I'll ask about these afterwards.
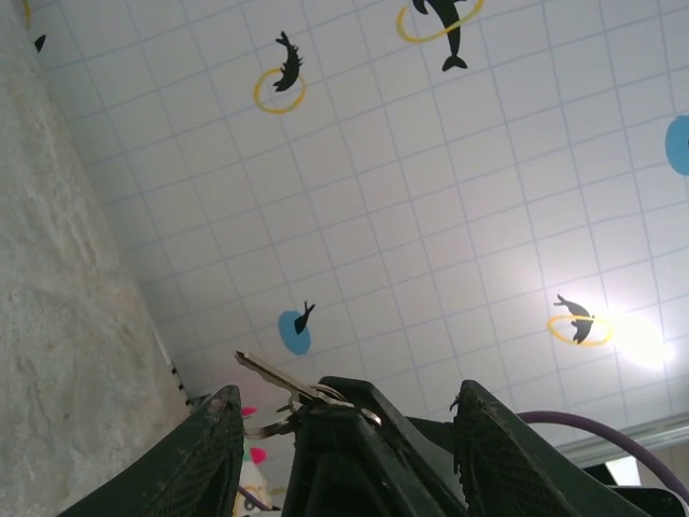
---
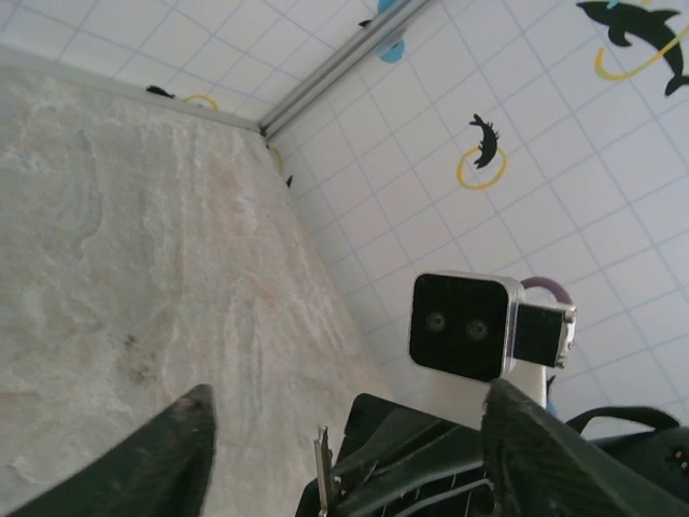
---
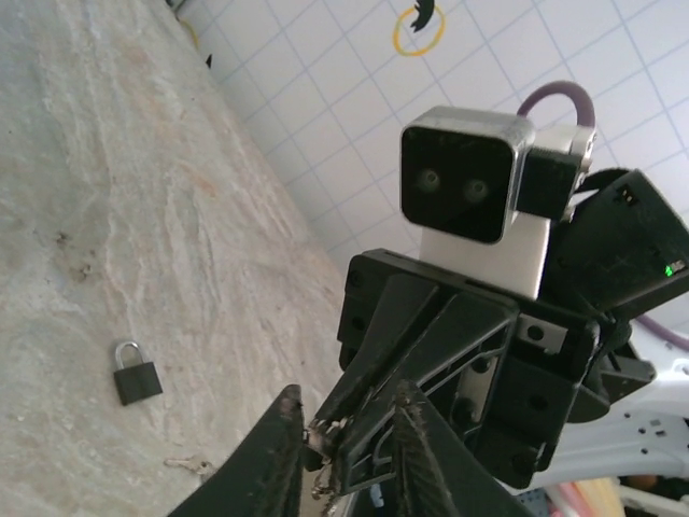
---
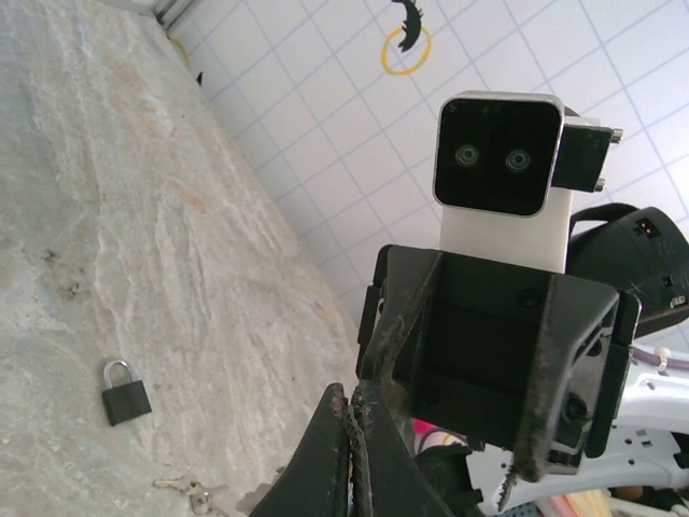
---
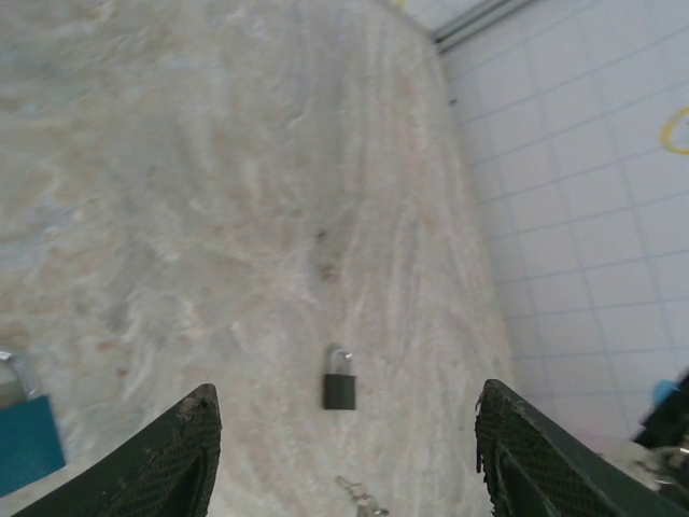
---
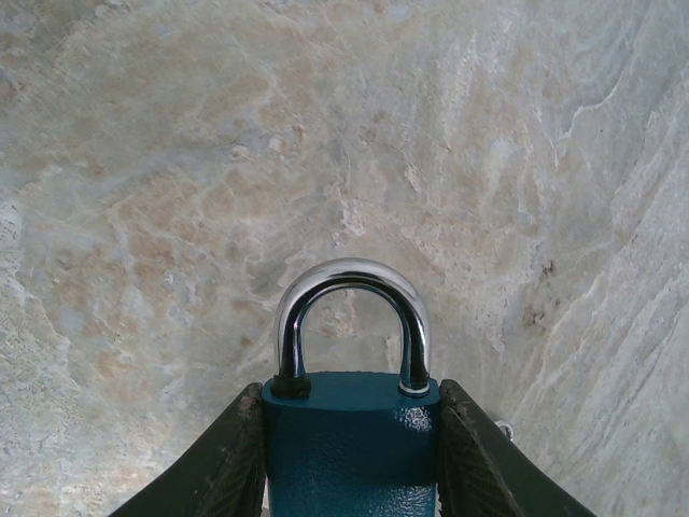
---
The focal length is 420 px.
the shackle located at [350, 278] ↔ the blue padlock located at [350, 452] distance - 0.03 m.
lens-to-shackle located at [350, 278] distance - 0.08 m.
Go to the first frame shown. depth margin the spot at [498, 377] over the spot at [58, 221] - 0.24 m.
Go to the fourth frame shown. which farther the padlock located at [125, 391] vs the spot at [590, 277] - The padlock located at [125, 391].
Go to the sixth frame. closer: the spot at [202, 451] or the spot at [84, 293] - The spot at [202, 451].
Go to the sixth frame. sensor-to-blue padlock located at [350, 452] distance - 0.08 m.
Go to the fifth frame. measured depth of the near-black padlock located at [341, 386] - 0.34 m.
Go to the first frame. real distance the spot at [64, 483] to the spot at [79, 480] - 0.02 m.
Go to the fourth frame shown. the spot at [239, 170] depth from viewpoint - 0.65 m.
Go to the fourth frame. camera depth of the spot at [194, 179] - 0.55 m.
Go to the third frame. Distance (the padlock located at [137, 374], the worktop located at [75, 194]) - 0.17 m.
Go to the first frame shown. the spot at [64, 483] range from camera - 0.41 m.
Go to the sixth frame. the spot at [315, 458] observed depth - 0.08 m.
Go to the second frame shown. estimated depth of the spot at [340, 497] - 0.10 m.
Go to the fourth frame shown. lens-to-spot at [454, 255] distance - 0.16 m.
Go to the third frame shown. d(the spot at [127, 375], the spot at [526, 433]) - 0.30 m.
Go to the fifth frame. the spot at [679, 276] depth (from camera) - 0.59 m.
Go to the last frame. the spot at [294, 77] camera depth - 0.19 m.
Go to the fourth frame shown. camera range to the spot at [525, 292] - 0.15 m.
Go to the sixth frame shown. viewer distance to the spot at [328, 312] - 0.21 m.
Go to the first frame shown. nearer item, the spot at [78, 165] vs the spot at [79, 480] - The spot at [79, 480].
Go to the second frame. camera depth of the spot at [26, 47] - 0.47 m.
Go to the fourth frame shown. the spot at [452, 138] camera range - 0.16 m.
